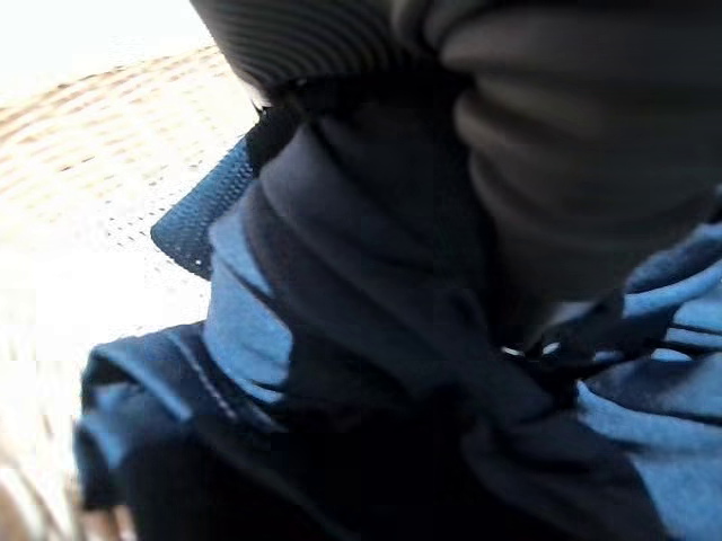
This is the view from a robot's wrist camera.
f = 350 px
| the surface at <555, 212> camera range | 0.063 m |
| the surface at <450, 212> depth value | 0.071 m |
| camera depth of the surface at <432, 182> | 0.070 m |
| measured depth of the surface at <589, 291> | 0.078 m |
| measured depth of the surface at <172, 502> | 0.078 m |
| the surface at <416, 162> z-depth | 0.070 m |
| the surface at <637, 253> camera range | 0.069 m |
